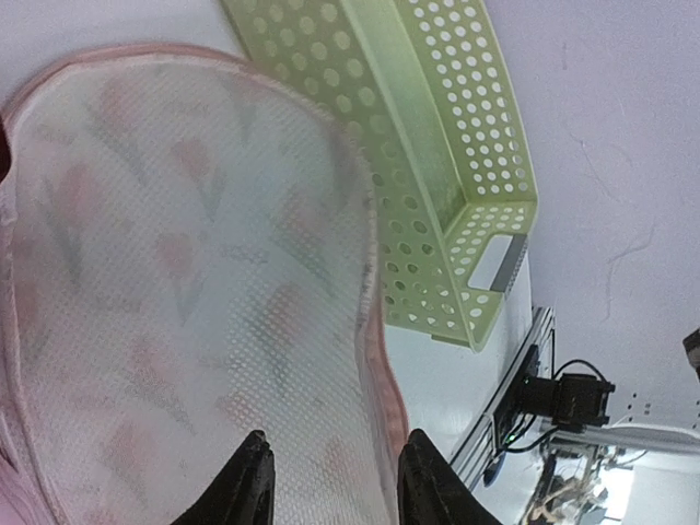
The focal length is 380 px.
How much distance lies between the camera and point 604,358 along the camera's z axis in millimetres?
576

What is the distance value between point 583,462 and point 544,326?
8.400 ft

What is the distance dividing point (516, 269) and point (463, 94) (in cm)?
17.0

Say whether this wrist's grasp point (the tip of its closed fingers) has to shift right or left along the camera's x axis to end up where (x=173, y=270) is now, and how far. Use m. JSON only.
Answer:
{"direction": "left", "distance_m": 0.080}

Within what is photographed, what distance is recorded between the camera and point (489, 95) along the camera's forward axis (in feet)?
1.00

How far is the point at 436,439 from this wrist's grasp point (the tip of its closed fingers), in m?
0.33

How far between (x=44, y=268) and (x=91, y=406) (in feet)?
0.21

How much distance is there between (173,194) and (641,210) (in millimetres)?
624

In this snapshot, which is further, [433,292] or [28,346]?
[433,292]

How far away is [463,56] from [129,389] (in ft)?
1.17

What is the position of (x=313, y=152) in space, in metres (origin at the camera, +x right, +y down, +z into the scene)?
(-0.015, -0.058, 0.203)

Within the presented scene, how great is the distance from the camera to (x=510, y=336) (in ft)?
1.70

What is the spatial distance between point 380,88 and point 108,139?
0.413ft

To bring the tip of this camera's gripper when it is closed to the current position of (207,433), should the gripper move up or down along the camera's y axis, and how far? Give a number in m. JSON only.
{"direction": "down", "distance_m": 0.043}

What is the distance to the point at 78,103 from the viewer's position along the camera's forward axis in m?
0.13

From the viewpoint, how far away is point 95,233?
5.53 inches

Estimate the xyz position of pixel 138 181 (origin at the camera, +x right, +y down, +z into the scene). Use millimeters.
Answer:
(-94, -35, 154)

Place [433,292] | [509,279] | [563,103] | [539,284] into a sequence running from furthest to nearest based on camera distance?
[539,284] > [563,103] > [509,279] > [433,292]

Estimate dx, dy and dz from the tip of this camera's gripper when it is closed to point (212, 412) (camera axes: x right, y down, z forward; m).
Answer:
(-0.068, 0.032, 0.089)

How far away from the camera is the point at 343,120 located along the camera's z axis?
18.2 cm

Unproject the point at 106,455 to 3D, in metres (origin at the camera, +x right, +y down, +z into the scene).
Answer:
(-0.112, 0.095, 0.137)

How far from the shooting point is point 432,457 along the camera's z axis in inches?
3.00

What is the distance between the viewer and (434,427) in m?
0.36

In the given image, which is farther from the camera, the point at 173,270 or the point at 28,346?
the point at 173,270

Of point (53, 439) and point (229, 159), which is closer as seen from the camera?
point (53, 439)

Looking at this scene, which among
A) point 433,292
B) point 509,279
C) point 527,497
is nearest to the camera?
point 433,292

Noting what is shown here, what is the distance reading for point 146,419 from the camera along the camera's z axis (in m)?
0.15
